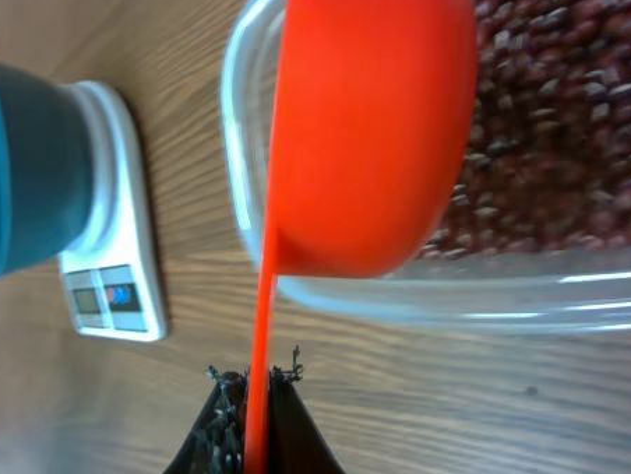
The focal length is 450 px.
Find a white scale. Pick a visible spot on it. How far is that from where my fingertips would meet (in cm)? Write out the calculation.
Where the fingertips would meet: pixel (264, 398), depth ≈ 9.5 cm
White scale: pixel (106, 262), depth ≈ 37.2 cm
Forward = object depth - fingertip depth = 37.2 - 9.5 = 27.7 cm
Right of the fingertips ≈ -13.1 cm
Down from the fingertips ≈ -1.0 cm
Straight-line distance = sqrt(forward^2 + right^2 + down^2) = sqrt(27.7^2 + (-13.1)^2 + (-1.0)^2) = 30.7 cm
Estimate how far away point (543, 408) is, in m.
0.169
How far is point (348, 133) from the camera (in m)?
0.086
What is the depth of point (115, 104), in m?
0.350
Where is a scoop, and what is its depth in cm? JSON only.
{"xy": [376, 81], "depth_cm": 8.5}
